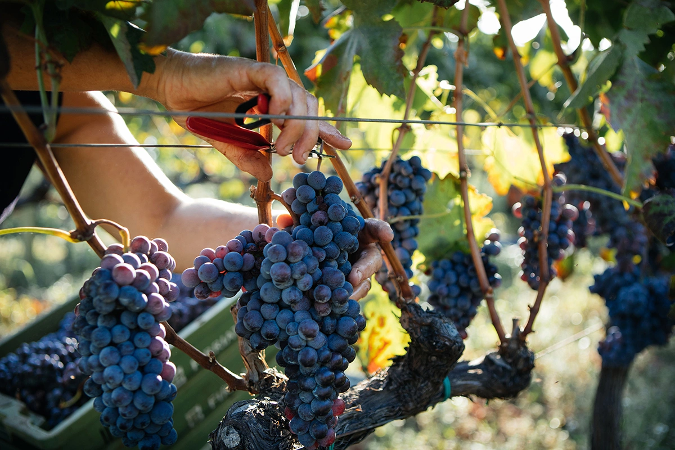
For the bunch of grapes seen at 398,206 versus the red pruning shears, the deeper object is the bunch of grapes.
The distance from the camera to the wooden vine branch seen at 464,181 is 0.880 m.
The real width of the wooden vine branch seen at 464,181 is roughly 0.008 m.
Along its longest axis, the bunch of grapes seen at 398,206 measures 0.183 m.
